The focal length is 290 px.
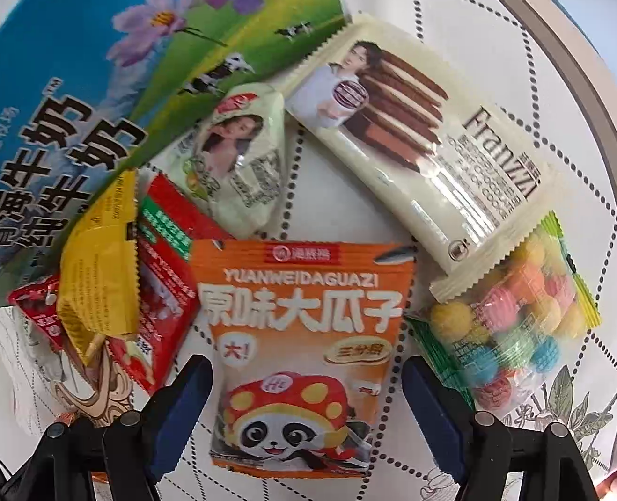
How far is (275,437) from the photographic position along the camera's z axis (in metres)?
0.096

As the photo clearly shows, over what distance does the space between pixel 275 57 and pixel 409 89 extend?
5.6 cm

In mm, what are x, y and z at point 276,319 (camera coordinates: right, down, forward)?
(-10, 22, 90)

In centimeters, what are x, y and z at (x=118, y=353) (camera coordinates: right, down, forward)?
(-12.5, 6.4, 14.9)

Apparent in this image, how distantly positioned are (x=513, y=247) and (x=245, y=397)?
11.4 centimetres

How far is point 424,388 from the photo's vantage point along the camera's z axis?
0.084 meters

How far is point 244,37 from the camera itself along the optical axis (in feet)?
0.278

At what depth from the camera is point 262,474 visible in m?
0.097

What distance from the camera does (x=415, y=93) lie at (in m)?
0.088

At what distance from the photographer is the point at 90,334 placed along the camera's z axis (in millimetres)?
124

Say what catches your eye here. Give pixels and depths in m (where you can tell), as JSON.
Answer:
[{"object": "cookie packet", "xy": [424, 141], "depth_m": 0.090}, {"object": "candy bag", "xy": [519, 319]}, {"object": "milk carton", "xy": [51, 151]}]

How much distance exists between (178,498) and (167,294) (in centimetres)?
20.6

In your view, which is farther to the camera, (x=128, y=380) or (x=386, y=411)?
(x=128, y=380)

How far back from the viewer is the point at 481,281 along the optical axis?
3.79 inches

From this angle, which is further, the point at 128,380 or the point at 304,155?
the point at 128,380

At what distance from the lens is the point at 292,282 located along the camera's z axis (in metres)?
0.087

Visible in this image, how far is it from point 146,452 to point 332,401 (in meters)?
0.066

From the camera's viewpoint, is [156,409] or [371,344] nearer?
[156,409]
